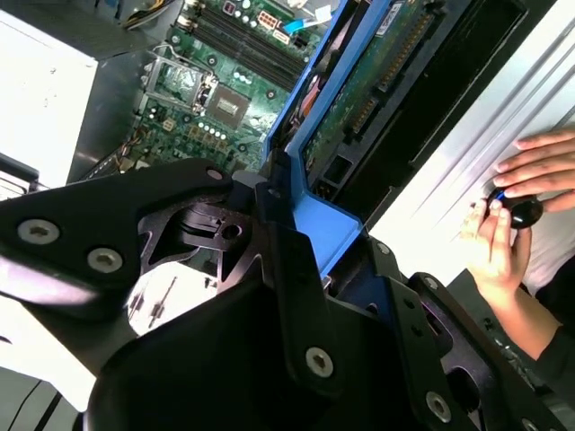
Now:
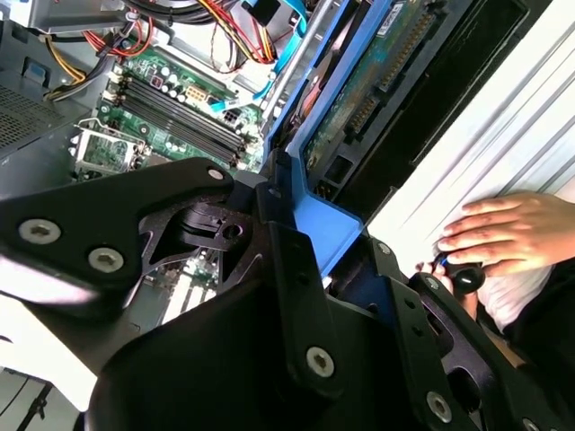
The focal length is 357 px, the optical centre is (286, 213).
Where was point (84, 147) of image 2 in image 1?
[156, 76]
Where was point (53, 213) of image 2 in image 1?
on the gripper
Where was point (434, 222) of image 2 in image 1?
[489, 159]
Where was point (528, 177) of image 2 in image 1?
out of view
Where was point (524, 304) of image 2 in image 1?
[558, 266]
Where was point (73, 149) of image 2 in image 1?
[145, 78]
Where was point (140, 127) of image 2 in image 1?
[208, 58]
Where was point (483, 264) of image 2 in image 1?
[540, 199]
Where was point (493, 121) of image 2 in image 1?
[556, 48]
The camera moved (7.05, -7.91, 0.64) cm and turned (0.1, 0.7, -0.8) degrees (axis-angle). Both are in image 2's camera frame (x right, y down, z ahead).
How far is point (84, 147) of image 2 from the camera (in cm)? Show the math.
Same point in image 1: (156, 76)
Lens distortion: small
With the camera's turn undone = (156, 76) rotated by (-0.1, -0.7, 0.8) degrees = (153, 74)
Shift in y = 74 - 147 = -73 px
Pixels from centre = 74 - 213 = -139 px
Depth = (focal length * move down - pixels from centre * move ahead) / shift = (357 * (-7.91) - (-139) * 0.64) / (-73) = (-2823.87 - (-88.96)) / (-73) = -2734.91 / (-73) = 37.5 cm
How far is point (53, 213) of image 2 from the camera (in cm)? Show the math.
Same point in image 1: it moves with the camera, so can't triangulate
Depth ≈ 6.9 cm
